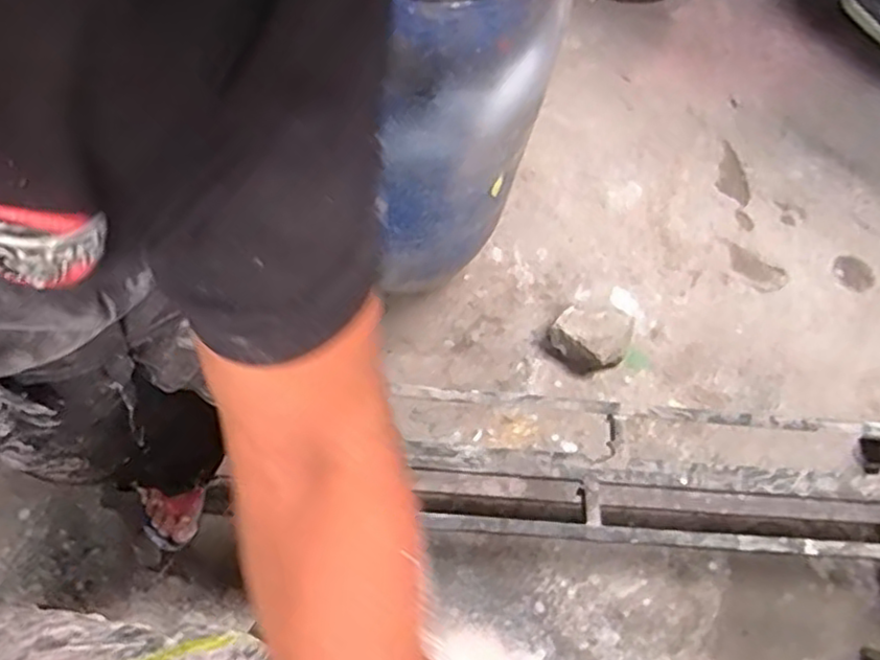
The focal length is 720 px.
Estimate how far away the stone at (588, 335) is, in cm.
177.1
